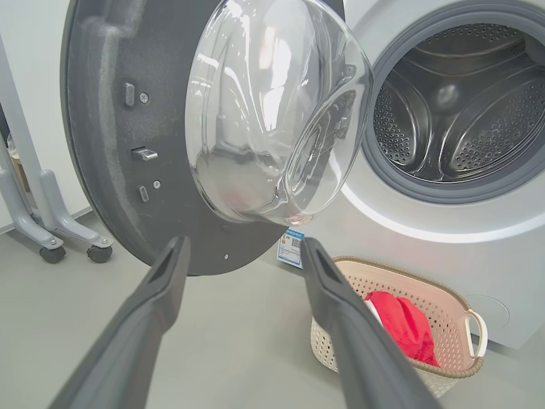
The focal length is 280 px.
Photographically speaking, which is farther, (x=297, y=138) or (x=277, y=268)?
(x=277, y=268)

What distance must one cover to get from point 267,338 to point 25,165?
72.8cm

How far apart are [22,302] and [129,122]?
0.66 metres

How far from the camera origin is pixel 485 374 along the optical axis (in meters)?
0.54

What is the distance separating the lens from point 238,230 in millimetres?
350

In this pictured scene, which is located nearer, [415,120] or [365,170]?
[365,170]

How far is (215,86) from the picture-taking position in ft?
0.74

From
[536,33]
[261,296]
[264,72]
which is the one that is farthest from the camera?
[261,296]

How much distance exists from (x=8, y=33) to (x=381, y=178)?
0.86 meters

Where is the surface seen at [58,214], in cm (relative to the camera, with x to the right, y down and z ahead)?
(-59.6, 3.0, 71.2)

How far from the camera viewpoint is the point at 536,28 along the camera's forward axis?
0.37 meters

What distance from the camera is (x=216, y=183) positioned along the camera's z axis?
0.876 ft

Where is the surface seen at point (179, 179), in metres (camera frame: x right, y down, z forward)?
(-0.083, -0.022, 0.240)

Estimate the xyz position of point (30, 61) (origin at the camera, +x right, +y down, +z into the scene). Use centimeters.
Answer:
(-57.4, -34.2, 58.2)

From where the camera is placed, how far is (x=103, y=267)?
674 millimetres

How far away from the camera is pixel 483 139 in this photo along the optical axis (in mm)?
680

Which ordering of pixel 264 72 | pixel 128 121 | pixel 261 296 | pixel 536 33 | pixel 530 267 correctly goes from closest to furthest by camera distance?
pixel 128 121, pixel 264 72, pixel 536 33, pixel 530 267, pixel 261 296

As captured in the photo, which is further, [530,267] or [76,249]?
[76,249]

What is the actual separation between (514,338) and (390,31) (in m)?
0.62

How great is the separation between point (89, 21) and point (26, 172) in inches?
28.43

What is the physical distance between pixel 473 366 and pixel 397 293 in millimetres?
188

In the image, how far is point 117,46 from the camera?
16.3cm

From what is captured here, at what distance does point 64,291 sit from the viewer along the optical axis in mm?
602
